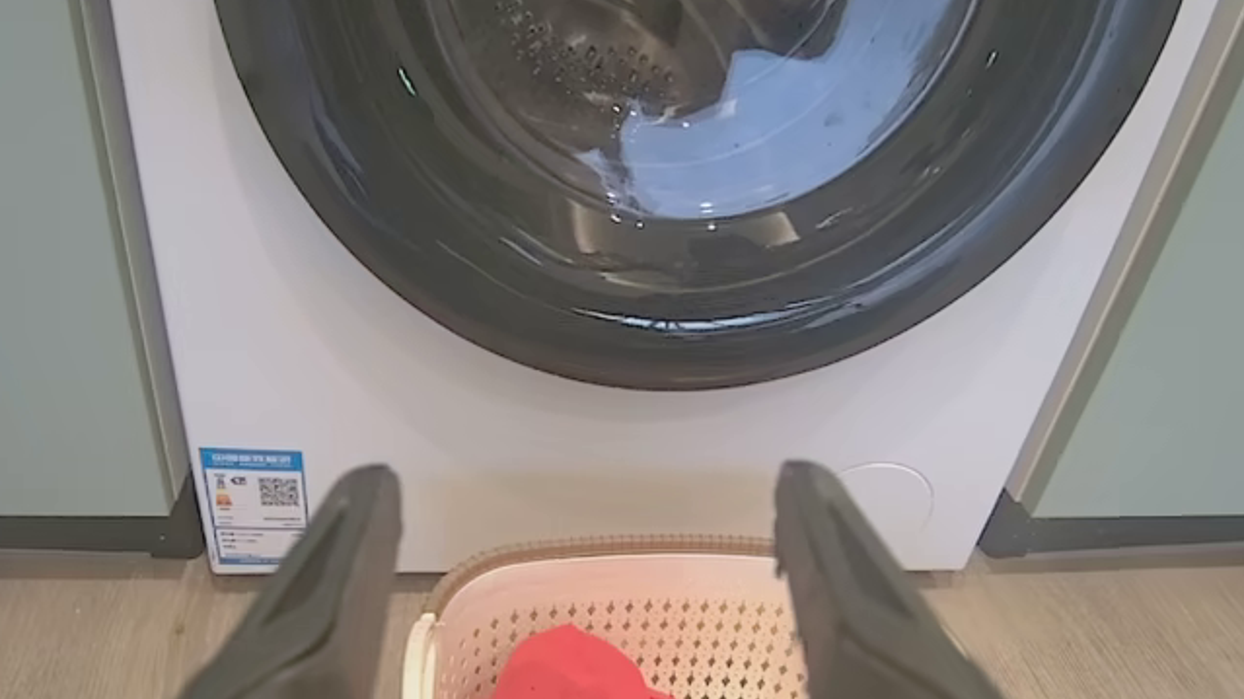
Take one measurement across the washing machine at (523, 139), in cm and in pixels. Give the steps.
Actual span ≈ 58.9 cm
Edges: (131, 139), (1159, 139)
Span in pixels = 1159 - 131 = 1028 px
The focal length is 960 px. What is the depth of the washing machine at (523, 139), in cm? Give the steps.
Distance from the camera = focal length × actual span / span in pixels = 960 × 58.9 / 1028 = 55.0 cm
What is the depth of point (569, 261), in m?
0.55
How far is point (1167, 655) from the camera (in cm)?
78.1
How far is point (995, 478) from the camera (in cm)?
73.1
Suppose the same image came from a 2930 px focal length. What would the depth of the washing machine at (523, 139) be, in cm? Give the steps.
Distance from the camera = focal length × actual span / span in pixels = 2930 × 58.9 / 1028 = 167.9 cm
